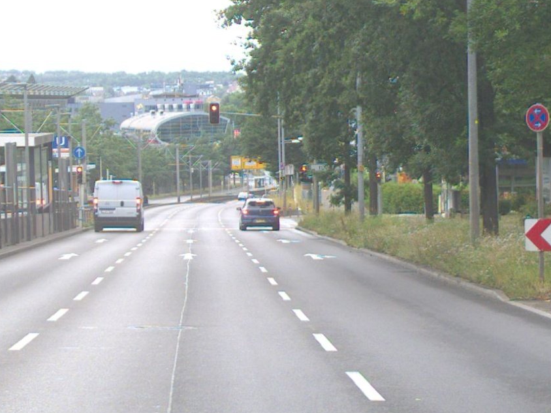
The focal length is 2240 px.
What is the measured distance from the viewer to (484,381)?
1952 centimetres

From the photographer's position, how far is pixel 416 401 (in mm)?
17565

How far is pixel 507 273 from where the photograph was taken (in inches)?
1456

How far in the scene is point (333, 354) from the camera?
75.0 ft

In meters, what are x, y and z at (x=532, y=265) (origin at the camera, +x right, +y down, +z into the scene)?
(4.12, 0.94, 36.03)

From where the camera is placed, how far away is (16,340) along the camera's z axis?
965 inches

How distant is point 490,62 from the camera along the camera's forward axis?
144ft

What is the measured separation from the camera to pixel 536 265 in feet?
118

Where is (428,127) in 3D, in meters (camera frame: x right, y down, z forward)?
(3.97, -2.03, 58.16)

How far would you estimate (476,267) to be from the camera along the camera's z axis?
41.4 meters

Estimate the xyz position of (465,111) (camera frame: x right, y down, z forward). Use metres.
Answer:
(4.01, -1.99, 47.47)

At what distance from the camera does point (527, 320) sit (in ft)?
94.6
